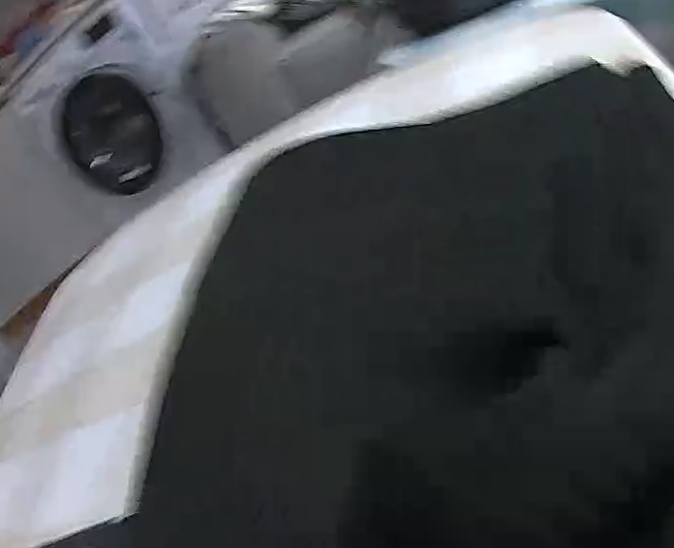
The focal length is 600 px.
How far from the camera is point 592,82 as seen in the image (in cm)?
31.4

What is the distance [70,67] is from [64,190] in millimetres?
630

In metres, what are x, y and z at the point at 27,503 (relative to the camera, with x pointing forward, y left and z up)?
(0.386, 0.247, -0.150)

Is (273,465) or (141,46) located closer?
(273,465)

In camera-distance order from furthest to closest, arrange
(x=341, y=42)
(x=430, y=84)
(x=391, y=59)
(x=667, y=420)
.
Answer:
(x=341, y=42)
(x=391, y=59)
(x=430, y=84)
(x=667, y=420)

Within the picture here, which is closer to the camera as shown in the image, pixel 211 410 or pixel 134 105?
pixel 211 410

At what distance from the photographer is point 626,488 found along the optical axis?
132mm

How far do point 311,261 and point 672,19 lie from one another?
0.873 m

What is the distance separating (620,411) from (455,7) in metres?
0.973

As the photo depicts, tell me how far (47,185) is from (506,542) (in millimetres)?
2890

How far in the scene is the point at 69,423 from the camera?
42.6cm

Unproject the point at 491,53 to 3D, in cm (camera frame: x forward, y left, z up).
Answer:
(47.4, -11.7, 19.1)

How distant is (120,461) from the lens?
0.338 meters

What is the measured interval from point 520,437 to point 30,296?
11.026 feet

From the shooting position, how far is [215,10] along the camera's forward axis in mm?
1766

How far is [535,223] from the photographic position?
0.786ft

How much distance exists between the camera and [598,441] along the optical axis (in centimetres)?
14.2

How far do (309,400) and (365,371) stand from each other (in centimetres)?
2.6

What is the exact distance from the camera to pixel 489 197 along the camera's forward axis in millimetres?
268

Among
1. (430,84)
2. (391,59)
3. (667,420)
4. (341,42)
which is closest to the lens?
(667,420)

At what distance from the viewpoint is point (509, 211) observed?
253mm

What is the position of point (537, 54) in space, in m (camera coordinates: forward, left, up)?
(0.428, -0.143, 0.177)
